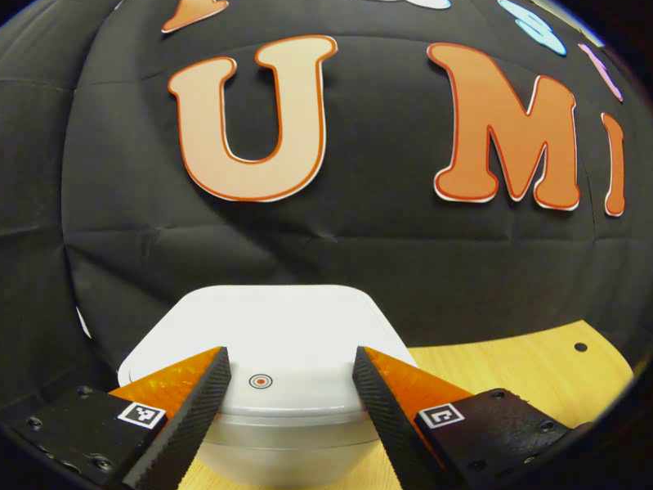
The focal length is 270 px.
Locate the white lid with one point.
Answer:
(266, 329)

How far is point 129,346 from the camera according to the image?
0.537 meters

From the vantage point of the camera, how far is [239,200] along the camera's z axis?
40.9 centimetres

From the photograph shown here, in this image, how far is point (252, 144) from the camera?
1.226ft

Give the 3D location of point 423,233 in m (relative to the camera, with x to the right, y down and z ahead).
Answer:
(0.160, -0.020, 0.407)

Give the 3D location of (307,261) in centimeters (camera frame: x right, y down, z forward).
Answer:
(-3.1, 3.2, 44.0)

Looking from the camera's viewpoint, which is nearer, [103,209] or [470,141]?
[470,141]

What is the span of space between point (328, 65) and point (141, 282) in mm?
617

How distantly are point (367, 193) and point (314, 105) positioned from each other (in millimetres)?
172

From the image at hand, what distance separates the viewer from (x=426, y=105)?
0.322m

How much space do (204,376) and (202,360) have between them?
18mm

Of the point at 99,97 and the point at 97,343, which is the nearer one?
the point at 99,97

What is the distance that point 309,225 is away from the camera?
41.6 cm

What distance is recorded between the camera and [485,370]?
18.11 inches

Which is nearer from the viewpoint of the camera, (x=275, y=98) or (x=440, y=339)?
(x=275, y=98)

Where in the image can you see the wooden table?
(505, 364)

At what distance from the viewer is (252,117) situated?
14.02 inches

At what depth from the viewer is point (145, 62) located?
1.024 ft

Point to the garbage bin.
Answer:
[279,455]

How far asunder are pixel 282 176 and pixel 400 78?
26.0 cm
